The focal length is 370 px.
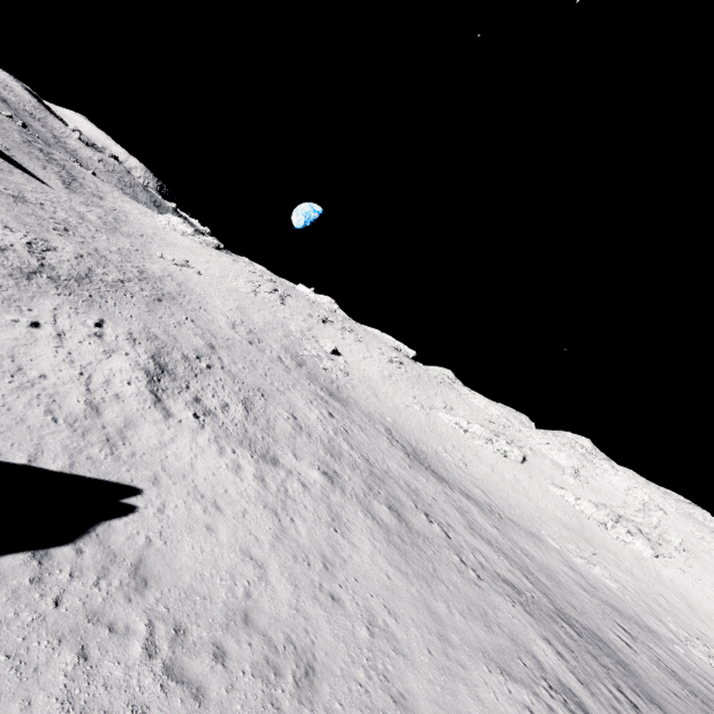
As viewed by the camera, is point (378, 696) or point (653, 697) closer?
point (378, 696)

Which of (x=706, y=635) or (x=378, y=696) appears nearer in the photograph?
(x=378, y=696)

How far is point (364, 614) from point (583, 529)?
1542 inches

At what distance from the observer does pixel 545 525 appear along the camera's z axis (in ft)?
120

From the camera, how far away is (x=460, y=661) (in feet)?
35.9

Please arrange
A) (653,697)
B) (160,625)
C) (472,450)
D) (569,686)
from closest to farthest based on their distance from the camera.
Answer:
(160,625)
(569,686)
(653,697)
(472,450)

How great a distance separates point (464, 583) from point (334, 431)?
486 inches

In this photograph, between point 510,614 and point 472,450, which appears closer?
point 510,614

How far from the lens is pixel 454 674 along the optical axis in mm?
10293

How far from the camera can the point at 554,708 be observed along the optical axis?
436 inches

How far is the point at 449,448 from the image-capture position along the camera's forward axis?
43717mm

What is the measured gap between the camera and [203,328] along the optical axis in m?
29.0

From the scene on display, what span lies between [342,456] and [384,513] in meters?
4.81

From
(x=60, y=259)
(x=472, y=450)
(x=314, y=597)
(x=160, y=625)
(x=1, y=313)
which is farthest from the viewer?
(x=472, y=450)

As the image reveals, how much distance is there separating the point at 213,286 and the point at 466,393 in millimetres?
45829

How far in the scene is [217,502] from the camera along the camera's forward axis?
12.3 meters

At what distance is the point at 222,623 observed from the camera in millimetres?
8180

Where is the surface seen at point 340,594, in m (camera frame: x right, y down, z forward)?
(-0.51, 7.20, 11.15)

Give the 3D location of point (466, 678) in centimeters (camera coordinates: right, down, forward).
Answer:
(309, 905, 1038)

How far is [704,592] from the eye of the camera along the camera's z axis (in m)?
36.7

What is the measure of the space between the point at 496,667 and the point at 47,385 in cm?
1768

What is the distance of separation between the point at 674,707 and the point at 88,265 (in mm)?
40406

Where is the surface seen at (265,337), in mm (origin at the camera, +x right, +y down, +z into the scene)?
(-10027, -2034, 40277)
